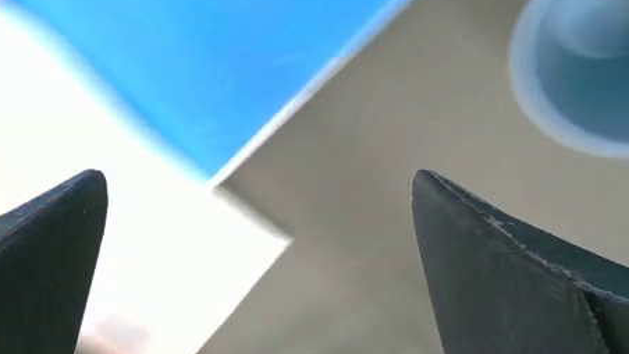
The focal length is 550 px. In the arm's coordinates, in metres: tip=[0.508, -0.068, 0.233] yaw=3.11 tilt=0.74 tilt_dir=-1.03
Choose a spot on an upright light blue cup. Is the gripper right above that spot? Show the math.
Upright light blue cup: pixel (621, 67)
Spot straight below the gripper: (414, 59)
Offset right in the picture ≈ 0.106 m
Offset up in the picture ≈ 0.008 m
Picture right, in the arm's axes = (cos(yaw), sin(yaw)) = (cos(3.11), sin(3.11)) = (-1.000, 0.032)
Picture up, in the arm's axes = (-sin(yaw), cos(yaw)) = (-0.032, -1.000)
Move = offset right · picture right + offset up · picture up = 0.106 · (-1.000, 0.032) + 0.008 · (-0.032, -1.000) = (-0.106, -0.005) m
New position = tip + move = (0.508, -0.068) + (-0.106, -0.005) = (0.402, -0.073) m
Distance to move = √((-0.106)² + (-0.005)²) = 0.106 m
Lined up (within 0.02 m)? 0.106 ≥ 0.02, so no
